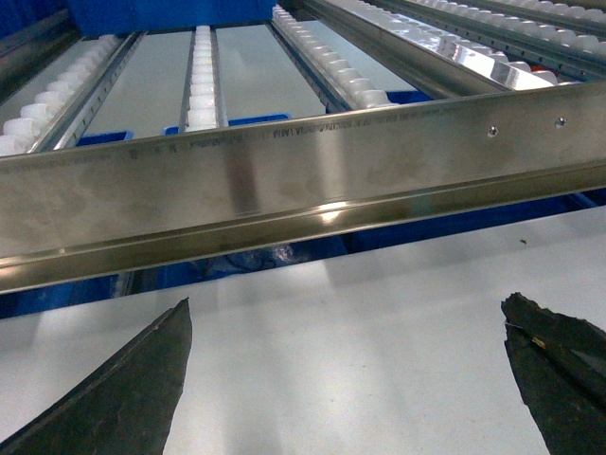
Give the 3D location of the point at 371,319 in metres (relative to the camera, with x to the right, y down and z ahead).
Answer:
(0.054, 0.075, 0.340)

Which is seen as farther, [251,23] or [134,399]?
[251,23]

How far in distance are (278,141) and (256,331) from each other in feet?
0.568

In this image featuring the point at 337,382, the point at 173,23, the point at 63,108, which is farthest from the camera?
the point at 173,23

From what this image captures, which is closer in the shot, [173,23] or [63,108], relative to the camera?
[63,108]

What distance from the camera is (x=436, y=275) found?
373 millimetres

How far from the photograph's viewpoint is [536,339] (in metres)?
0.085

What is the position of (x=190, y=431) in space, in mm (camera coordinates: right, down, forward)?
(-88, 144, 276)

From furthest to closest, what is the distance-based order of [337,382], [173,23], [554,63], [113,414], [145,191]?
[173,23] → [554,63] → [337,382] → [145,191] → [113,414]

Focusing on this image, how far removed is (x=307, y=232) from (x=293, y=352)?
10.4 cm

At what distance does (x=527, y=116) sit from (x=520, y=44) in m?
0.384

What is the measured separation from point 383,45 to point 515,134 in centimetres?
28.3

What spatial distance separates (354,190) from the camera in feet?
0.900

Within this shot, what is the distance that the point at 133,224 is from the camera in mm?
248

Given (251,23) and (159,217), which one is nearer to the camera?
(159,217)

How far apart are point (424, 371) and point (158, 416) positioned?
26.5 cm

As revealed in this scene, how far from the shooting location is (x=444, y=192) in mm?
299

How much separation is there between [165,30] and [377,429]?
685mm

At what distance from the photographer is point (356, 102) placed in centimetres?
35.8

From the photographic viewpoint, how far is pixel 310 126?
236 mm

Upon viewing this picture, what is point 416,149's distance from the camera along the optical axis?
10.36 inches

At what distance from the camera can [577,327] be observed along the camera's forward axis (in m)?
0.079

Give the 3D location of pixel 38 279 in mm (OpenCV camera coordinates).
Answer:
(-188, 30, 261)
